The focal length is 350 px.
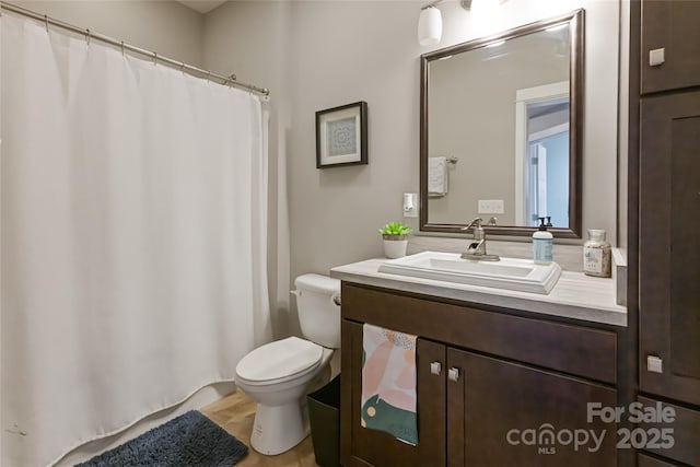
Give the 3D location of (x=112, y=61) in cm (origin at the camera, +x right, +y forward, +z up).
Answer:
(-108, 159, 78)

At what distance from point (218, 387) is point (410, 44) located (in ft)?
7.26

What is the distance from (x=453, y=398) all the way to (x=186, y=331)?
56.6 inches

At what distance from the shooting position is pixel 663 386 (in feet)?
2.64

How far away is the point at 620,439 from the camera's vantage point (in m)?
0.88

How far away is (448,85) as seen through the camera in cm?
164

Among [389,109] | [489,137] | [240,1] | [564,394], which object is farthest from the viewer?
[240,1]

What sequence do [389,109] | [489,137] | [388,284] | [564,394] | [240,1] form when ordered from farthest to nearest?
[240,1], [389,109], [489,137], [388,284], [564,394]

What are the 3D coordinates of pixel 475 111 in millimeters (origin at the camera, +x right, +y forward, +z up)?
(568, 1586, 555)

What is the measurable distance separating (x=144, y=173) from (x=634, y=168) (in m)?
1.91

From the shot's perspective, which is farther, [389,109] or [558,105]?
[389,109]

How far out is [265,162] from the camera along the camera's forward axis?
2256 millimetres

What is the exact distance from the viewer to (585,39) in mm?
1307

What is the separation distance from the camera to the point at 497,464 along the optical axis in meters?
1.06

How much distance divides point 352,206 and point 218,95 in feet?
3.27

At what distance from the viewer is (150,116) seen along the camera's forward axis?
173 cm

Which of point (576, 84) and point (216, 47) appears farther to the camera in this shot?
point (216, 47)

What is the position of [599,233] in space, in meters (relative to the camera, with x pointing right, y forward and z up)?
(0.89, 1.25, 0.00)

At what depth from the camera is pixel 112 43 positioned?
62.6 inches

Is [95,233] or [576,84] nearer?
[576,84]

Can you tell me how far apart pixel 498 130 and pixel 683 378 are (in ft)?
3.55

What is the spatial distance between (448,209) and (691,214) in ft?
3.09

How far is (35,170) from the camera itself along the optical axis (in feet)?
4.58
